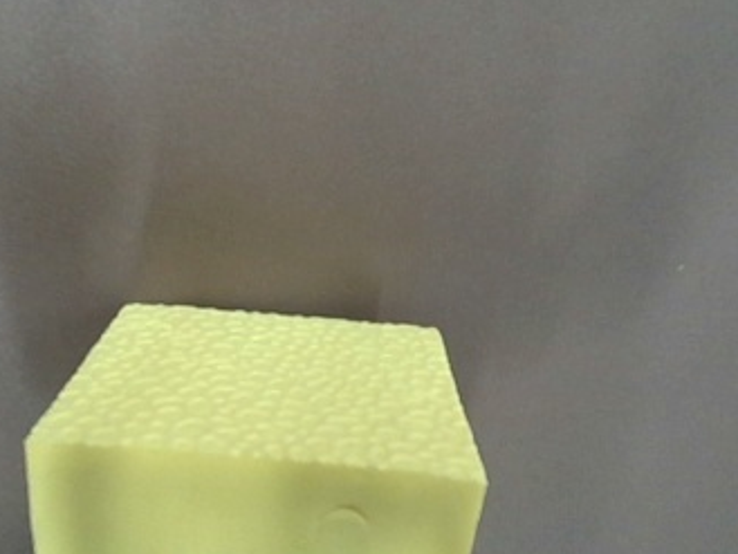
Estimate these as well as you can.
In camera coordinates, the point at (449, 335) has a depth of 18 centimetres.
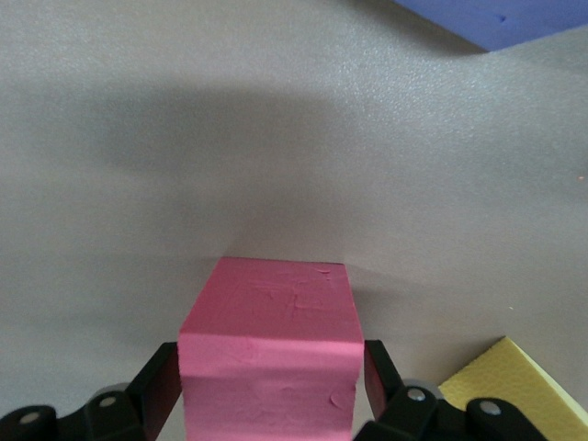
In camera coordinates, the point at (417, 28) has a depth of 14 centimetres.
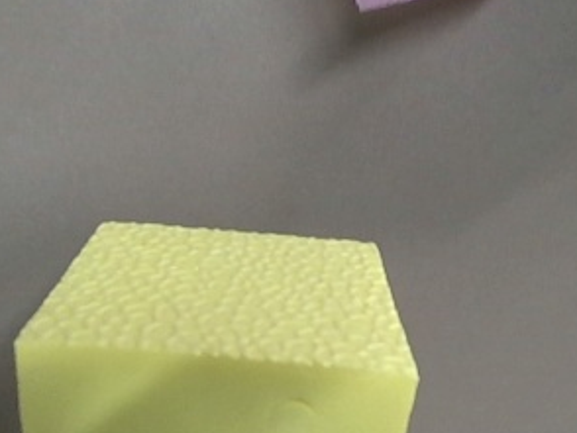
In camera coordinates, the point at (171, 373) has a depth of 11 centimetres.
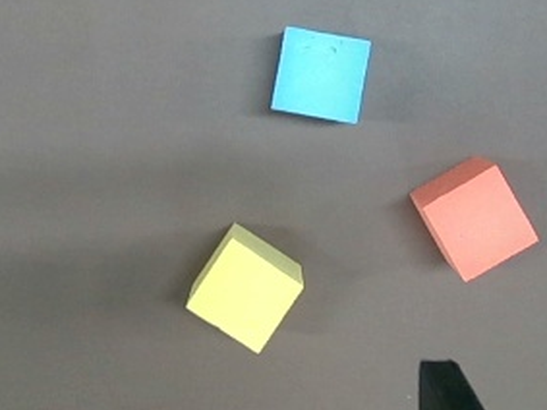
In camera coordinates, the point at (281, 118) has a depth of 58 centimetres.
